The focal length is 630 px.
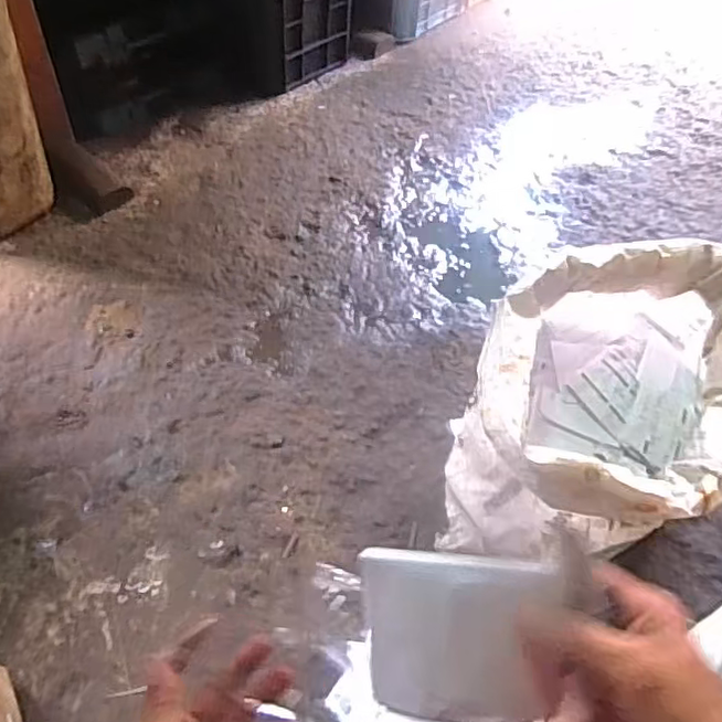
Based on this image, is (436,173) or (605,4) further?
(605,4)

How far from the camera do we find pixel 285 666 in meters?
0.474

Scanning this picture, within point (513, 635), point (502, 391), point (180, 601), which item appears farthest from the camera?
point (180, 601)

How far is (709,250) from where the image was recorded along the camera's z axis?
86.5 centimetres

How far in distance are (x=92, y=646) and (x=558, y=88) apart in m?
1.686

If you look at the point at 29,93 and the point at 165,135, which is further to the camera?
the point at 165,135

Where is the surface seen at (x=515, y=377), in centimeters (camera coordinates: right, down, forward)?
(16.4, 1.3, 71.9)

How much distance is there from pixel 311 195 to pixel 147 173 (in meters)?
0.398

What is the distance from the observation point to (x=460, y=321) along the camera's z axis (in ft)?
4.004

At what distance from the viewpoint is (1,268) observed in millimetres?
1214

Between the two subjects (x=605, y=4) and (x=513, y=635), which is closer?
(x=513, y=635)

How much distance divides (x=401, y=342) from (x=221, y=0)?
3.570 ft

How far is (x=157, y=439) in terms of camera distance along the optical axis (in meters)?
1.012

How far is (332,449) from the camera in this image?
3.416ft

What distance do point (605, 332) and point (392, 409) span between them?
1.160ft

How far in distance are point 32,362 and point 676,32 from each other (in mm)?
2017

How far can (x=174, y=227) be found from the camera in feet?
4.364

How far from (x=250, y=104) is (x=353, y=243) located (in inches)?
22.85

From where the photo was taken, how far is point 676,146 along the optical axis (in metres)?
1.574

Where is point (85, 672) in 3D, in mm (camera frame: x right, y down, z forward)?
(-343, 379, 802)

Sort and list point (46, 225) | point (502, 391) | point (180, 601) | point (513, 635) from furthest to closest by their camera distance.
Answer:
1. point (46, 225)
2. point (180, 601)
3. point (502, 391)
4. point (513, 635)

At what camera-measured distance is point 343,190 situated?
56.92 inches

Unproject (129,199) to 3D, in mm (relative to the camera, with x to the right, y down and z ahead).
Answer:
(-527, -368, 1357)
